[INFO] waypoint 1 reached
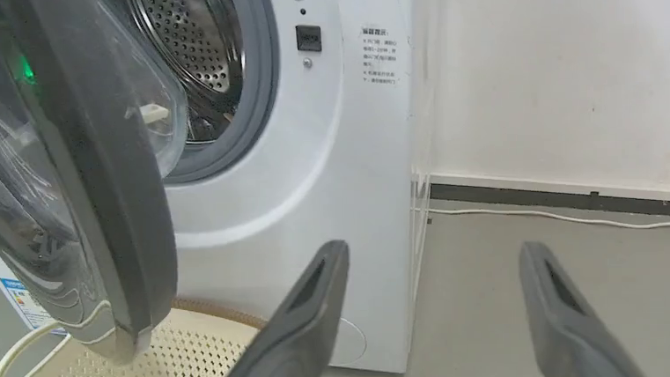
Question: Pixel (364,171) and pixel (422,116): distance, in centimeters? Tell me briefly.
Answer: It's about 10 cm.

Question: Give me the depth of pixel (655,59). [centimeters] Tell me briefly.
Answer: Roughly 77 cm.

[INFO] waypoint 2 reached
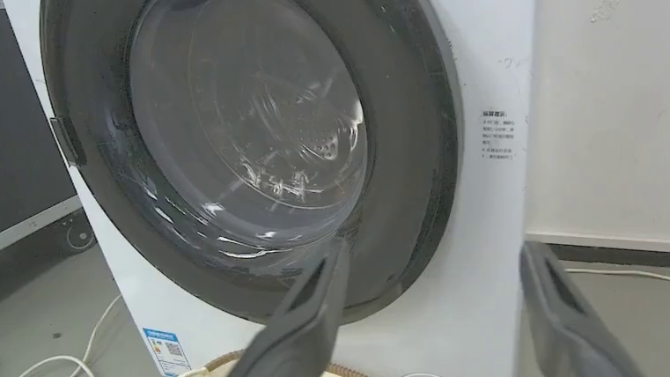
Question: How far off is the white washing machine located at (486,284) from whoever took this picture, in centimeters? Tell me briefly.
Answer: The camera is 46 cm from the white washing machine located at (486,284).

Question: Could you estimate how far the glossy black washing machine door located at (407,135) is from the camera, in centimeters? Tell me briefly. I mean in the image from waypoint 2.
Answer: It's roughly 39 cm from the lens.

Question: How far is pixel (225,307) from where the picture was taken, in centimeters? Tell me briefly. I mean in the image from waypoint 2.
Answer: I'd say 59 cm.

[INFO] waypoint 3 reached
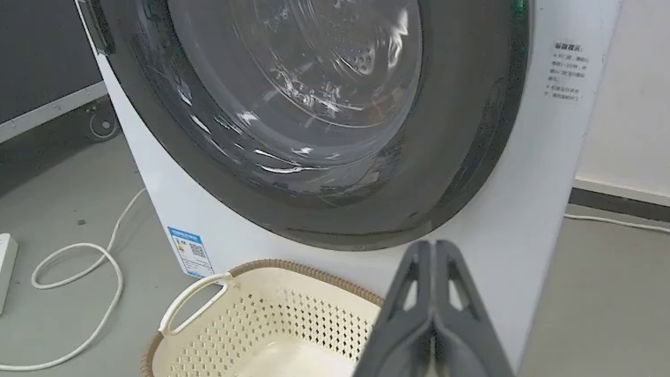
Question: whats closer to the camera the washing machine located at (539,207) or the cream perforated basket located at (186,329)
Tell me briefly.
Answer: Going with the washing machine.

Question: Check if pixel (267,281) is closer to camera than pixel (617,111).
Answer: Yes.

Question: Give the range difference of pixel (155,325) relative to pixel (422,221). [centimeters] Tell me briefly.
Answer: Around 34 cm deeper.

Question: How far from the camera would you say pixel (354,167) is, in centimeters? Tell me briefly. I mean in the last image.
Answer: Somewhere near 50 cm.

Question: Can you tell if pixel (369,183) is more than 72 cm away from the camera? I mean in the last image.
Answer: No.

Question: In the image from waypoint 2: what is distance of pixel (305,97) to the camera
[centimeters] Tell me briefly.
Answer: Roughly 50 cm from the viewpoint.

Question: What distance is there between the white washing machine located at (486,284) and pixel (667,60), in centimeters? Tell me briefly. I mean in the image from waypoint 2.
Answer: About 63 cm, straight-line.

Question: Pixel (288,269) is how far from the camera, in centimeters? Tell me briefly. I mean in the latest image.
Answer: That's 65 cm.

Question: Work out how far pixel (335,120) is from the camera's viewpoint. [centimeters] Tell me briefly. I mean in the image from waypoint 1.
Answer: Roughly 44 cm from the viewpoint.

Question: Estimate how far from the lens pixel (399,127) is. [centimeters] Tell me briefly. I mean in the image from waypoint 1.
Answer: Close to 42 cm.

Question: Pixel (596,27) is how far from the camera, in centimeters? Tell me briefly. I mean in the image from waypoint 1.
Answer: Close to 78 cm.

